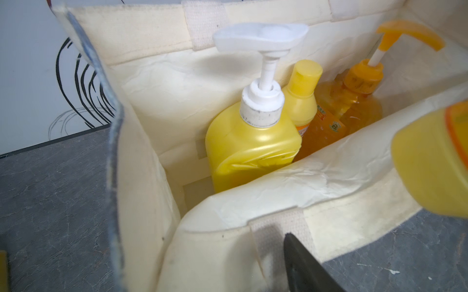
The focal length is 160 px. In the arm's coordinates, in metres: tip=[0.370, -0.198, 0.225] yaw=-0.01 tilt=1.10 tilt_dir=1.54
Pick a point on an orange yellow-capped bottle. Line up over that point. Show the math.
Orange yellow-capped bottle: at (302, 101)
Going straight down, the gripper lands at: (232, 240)
Offset right in the image ~ 0.077 m
Offset up in the image ~ 0.128 m
Image right, in the arm's axes = (cos(yaw), sin(yaw)) = (cos(-0.01), sin(-0.01)) = (1.000, -0.010)
Image up, in the arm's axes = (-sin(yaw), cos(yaw)) = (0.010, 1.000)
Move = offset right * image right + offset up * image up = 0.077 * (1.000, -0.010) + 0.128 * (0.010, 1.000) = (0.078, 0.127) m
New position = tip + move = (0.370, -0.198) + (0.078, 0.127) = (0.448, -0.071) m
Distance to move = sqrt(0.078**2 + 0.127**2) = 0.149 m
Lined up before the move (within 0.02 m)? 0.149 >= 0.02, so no
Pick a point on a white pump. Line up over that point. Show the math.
White pump: at (263, 103)
Going straight down, the gripper lands at: (232, 240)
Offset right in the image ~ 0.022 m
Offset up in the image ~ 0.082 m
Image right, in the arm's axes = (cos(yaw), sin(yaw)) = (cos(-0.01), sin(-0.01)) = (1.000, -0.010)
Image up, in the arm's axes = (-sin(yaw), cos(yaw)) = (0.010, 1.000)
Move = offset right * image right + offset up * image up = 0.022 * (1.000, -0.010) + 0.082 * (0.010, 1.000) = (0.023, 0.082) m
New position = tip + move = (0.370, -0.198) + (0.023, 0.082) = (0.393, -0.116) m
Distance to move = sqrt(0.023**2 + 0.082**2) = 0.085 m
Lined up before the move (within 0.02 m)? 0.085 >= 0.02, so no
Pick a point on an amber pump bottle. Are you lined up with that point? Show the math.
Amber pump bottle: at (355, 111)
Going straight down, the gripper lands at: (232, 240)
Offset right in the image ~ 0.166 m
Offset up in the image ~ 0.151 m
Image right, in the arm's axes = (cos(yaw), sin(yaw)) = (cos(-0.01), sin(-0.01)) = (1.000, -0.010)
Image up, in the arm's axes = (-sin(yaw), cos(yaw)) = (0.010, 1.000)
Move = offset right * image right + offset up * image up = 0.166 * (1.000, -0.010) + 0.151 * (0.010, 1.000) = (0.168, 0.149) m
New position = tip + move = (0.370, -0.198) + (0.168, 0.149) = (0.538, -0.049) m
Distance to move = sqrt(0.168**2 + 0.149**2) = 0.225 m
Lined up (within 0.02 m)? 0.225 >= 0.02, so no
